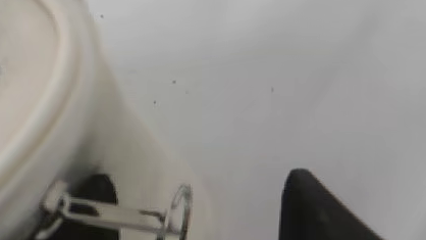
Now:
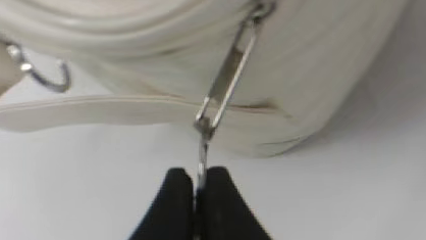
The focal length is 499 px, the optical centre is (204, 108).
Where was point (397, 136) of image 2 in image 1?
out of view
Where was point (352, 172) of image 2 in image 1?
out of view
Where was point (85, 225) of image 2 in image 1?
out of view
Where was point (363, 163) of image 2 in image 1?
out of view
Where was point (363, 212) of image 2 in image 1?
out of view
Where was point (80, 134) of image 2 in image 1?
out of view
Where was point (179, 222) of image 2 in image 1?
on the gripper
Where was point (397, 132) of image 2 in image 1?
out of view
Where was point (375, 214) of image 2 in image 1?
out of view
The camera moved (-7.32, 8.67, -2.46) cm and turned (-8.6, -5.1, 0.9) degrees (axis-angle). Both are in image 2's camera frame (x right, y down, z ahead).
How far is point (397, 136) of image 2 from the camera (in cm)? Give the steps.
Match in image 1: out of view, so can't triangulate
Depth by eye ≈ 22.3 cm
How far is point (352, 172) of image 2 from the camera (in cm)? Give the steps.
Match in image 1: out of view, so can't triangulate
Depth by eye ≈ 22.6 cm
